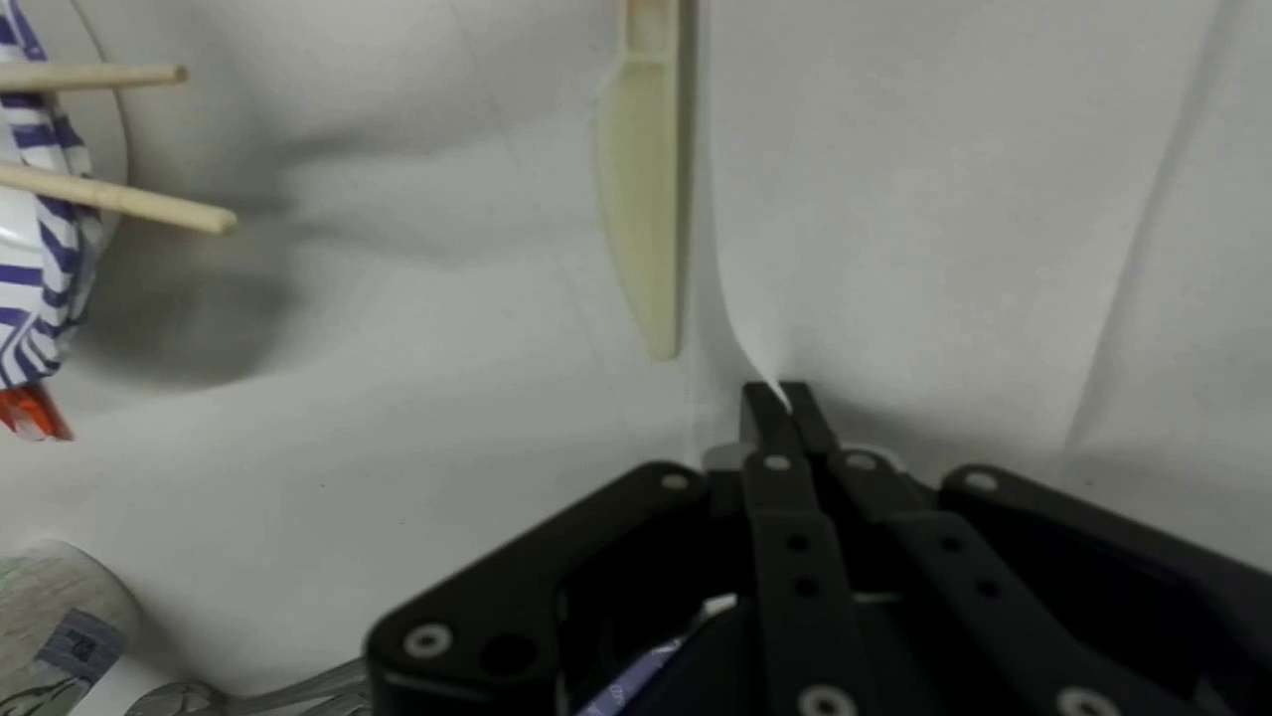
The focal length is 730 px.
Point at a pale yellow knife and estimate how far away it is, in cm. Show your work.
Position in the image: (638, 107)
Endpoints: (598, 177), (679, 180)
Size in pixels = sqrt((679 - 598)^2 + (180 - 177)^2) = 81 px
Actual size ≈ 1.8 cm
Depth = focal length * actual size / size in pixels = 730 * 1.8 / 81 = 16.2 cm
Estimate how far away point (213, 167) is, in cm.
18.6
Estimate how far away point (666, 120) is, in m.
0.15
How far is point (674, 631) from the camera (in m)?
0.12
